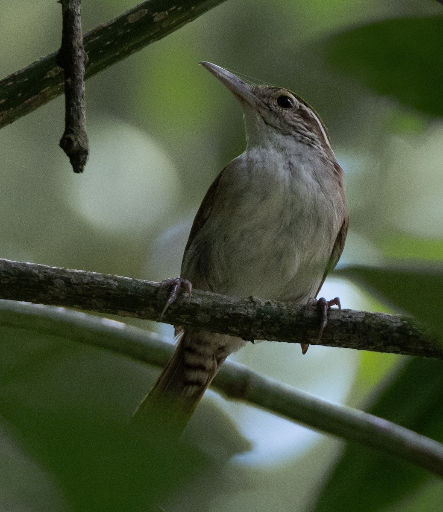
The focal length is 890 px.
What's the 3D distance the bird seen at (255,233) to the point at (320,190)? Give it in cm. Answer in JSON.
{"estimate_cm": 2.4}

Can you see whether the point at (14,283) or the point at (320,190) is farther from the camera? Answer in JSON.
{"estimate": "point at (320,190)"}

Please compare the bird seen at (255,233) and the point at (400,18) and say which is nearer to the camera. Answer in JSON.
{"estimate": "point at (400,18)"}

Would the point at (264,280) be more than 60 centimetres from the camera in this shot? Answer in JSON.
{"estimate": false}

Distance of the point at (14,283) relative to the point at (264,280)? Give it in cm. Answer in JSON.
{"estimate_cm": 10.3}

